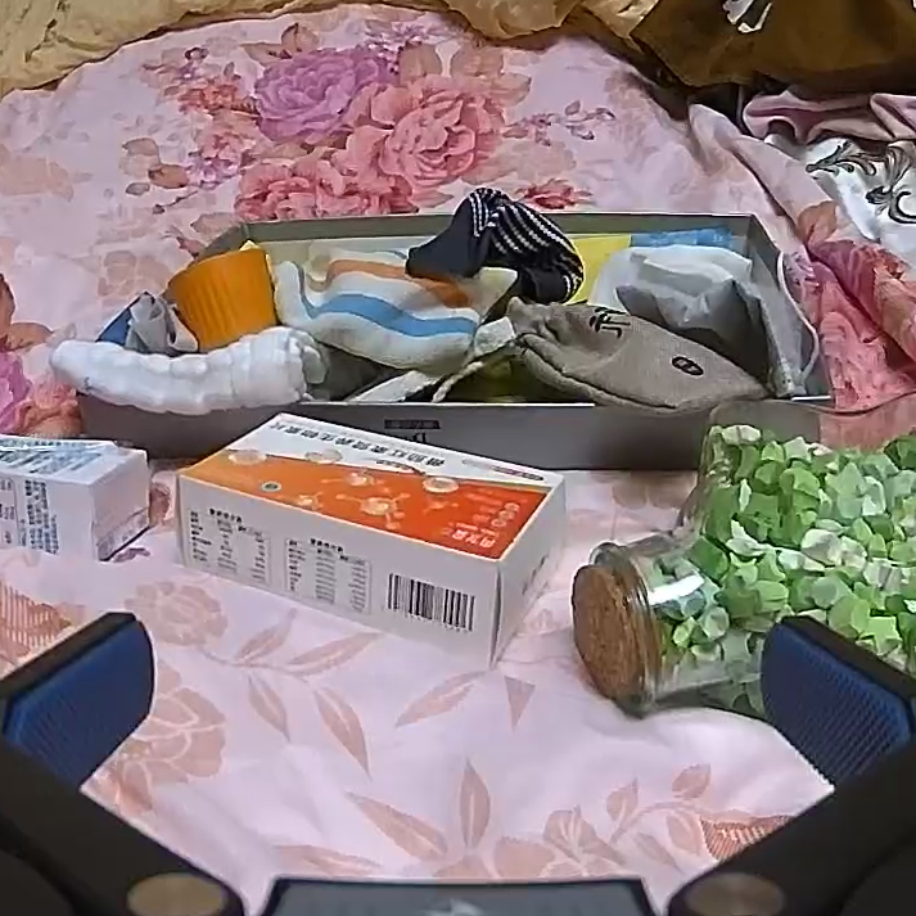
Suppose the orange cup and the grey-brown sock seen at (640, 359) trade spots. Would the orange cup then be the one farther left in the image?
1) no 2) yes
Answer: 1
Scanning sideways across the image, starting from which edge, left or right, would the grey-brown sock seen at (640, 359) turn up sooner?
1) right 2) left
Answer: 1
In standard image coordinates, is the x value of the small white carton seen at (17, 493) less than half the image width?
1) yes 2) no
Answer: 1
Ignoring the half of the frame that the orange cup is in, which half remains to look at, left or right?
1) right 2) left
Answer: 1
